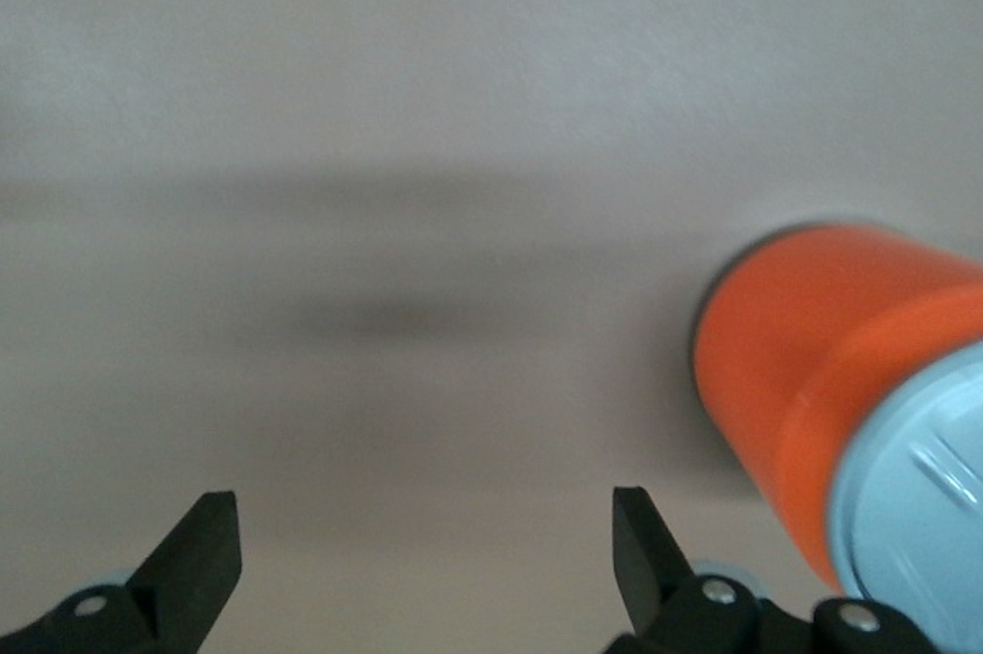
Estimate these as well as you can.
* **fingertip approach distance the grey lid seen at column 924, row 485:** 9.0 centimeters
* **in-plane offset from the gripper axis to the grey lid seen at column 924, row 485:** right: 20.0 centimeters; down: 4.2 centimeters
